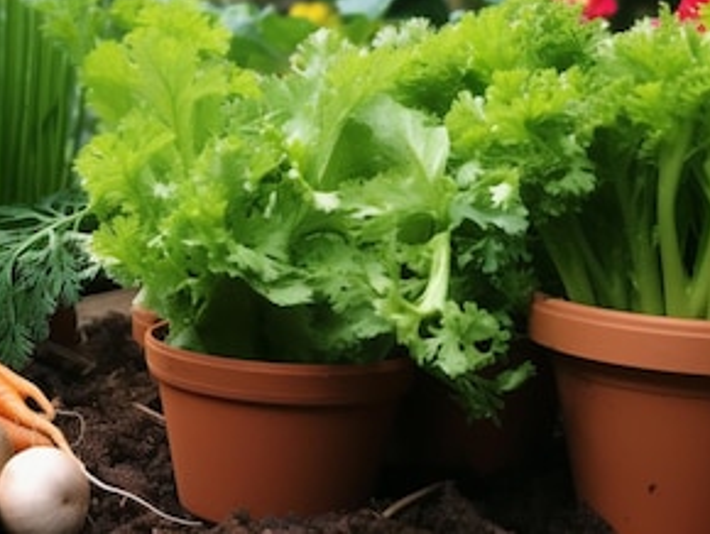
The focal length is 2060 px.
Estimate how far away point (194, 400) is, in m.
1.02
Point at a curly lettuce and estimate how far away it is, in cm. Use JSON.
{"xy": [282, 199], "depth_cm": 99.5}
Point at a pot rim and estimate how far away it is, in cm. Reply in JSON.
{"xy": [696, 341], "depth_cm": 92.1}
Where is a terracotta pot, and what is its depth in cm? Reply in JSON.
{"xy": [272, 429], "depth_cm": 100.6}
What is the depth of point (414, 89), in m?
1.06
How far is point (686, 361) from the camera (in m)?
0.92
